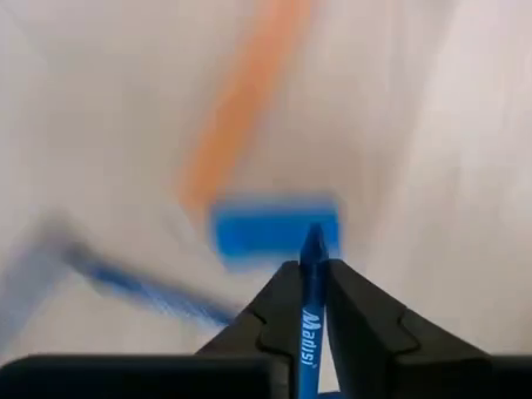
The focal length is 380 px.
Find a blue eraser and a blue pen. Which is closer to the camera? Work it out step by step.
Blue eraser: at (261, 227), depth ≈ 15.8 cm
Blue pen: at (312, 261), depth ≈ 10.5 cm
Depths: 10.5 < 15.8
Closer: blue pen
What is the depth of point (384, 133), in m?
0.149
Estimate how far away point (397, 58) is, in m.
0.142
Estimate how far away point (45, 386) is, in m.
0.035
